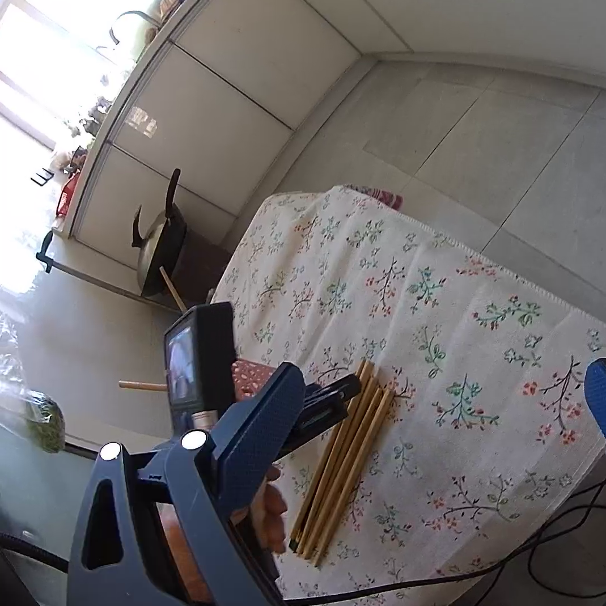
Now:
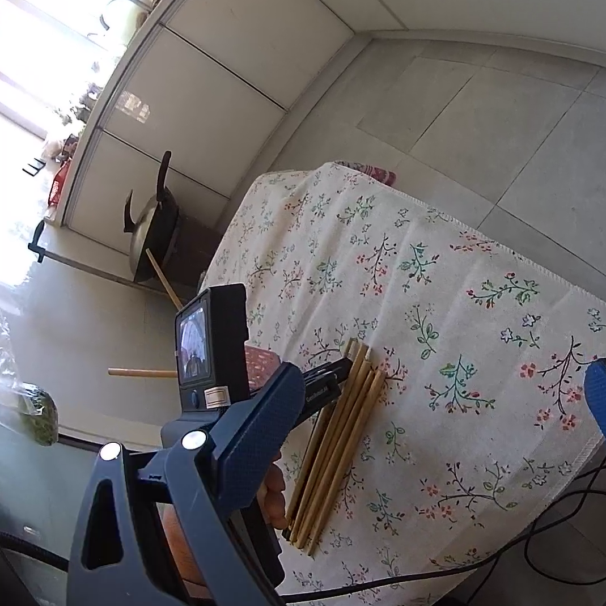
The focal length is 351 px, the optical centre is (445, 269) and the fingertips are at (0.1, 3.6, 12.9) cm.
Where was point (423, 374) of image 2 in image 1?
[430, 392]
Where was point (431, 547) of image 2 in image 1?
[436, 557]
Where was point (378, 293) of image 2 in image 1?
[386, 314]
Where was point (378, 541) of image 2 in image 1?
[384, 552]
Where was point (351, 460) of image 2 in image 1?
[359, 475]
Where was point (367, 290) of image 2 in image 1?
[375, 312]
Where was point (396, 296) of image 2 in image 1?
[404, 317]
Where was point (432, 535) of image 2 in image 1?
[438, 546]
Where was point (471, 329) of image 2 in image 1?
[476, 350]
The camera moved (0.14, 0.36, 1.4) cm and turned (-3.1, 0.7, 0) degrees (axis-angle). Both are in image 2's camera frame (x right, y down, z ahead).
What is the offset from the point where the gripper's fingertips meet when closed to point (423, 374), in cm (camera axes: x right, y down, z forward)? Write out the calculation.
Match in image 1: (430, 392)
Lens distortion: small
Corrected for the turn = (430, 392) rotated by (3.1, -0.7, 0) degrees = (426, 371)
Shift in x = 426 − 423 = 3 px, too small to triangulate
Depth ≈ 26.8 cm
Right of the camera ≈ -1.8 cm
Down from the camera ≈ 8.3 cm
Offset = (right, down, depth) − fingertips = (-1.8, 8.3, 26.8) − (0.1, 3.6, 12.9) = (-1.9, 4.7, 13.9) cm
Between the fingers? no
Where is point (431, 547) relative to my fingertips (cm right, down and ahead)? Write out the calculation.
Match in image 1: (436, 557)
Lens distortion: too large to triangulate
Depth ≈ 20.5 cm
Right of the camera ≈ -1.1 cm
Down from the camera ≈ 21.3 cm
Offset = (right, down, depth) − fingertips = (-1.1, 21.3, 20.5) − (0.1, 3.6, 12.9) = (-1.2, 17.7, 7.6) cm
Between the fingers? no
